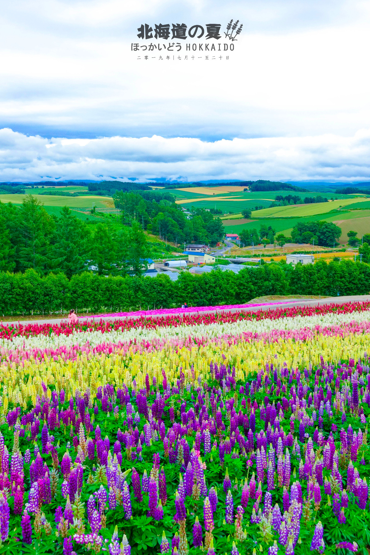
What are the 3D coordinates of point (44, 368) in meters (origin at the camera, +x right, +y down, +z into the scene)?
(-3.20, 2.09, 9.55)

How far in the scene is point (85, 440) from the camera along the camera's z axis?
5.61 meters

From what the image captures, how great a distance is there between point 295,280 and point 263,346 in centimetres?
3300

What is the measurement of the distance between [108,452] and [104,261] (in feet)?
195

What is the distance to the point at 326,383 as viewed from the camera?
7949mm

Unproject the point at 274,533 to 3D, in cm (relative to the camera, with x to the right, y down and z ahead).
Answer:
(85, 241, 395)

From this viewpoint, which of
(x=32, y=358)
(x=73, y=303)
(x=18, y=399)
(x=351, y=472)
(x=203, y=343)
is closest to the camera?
(x=351, y=472)

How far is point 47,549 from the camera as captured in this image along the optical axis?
3.66 m

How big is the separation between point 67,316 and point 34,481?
31068 mm

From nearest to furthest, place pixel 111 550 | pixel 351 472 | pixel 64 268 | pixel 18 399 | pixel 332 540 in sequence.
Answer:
1. pixel 111 550
2. pixel 332 540
3. pixel 351 472
4. pixel 18 399
5. pixel 64 268

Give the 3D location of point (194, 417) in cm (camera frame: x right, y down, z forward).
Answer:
(14, 212, 632)

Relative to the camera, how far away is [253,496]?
4.46 meters

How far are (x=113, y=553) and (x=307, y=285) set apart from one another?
42190 mm

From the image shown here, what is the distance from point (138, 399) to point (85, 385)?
1.48 m

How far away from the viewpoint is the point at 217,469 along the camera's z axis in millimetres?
5012

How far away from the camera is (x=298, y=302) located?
30938 millimetres

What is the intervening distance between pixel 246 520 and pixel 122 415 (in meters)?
3.10

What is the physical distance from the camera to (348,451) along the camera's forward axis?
18.0 ft

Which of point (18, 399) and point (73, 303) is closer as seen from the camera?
point (18, 399)

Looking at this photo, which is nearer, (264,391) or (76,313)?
(264,391)

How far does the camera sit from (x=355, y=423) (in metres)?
6.47

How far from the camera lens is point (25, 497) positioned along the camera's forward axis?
4.52 m

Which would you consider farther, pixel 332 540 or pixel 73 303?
pixel 73 303
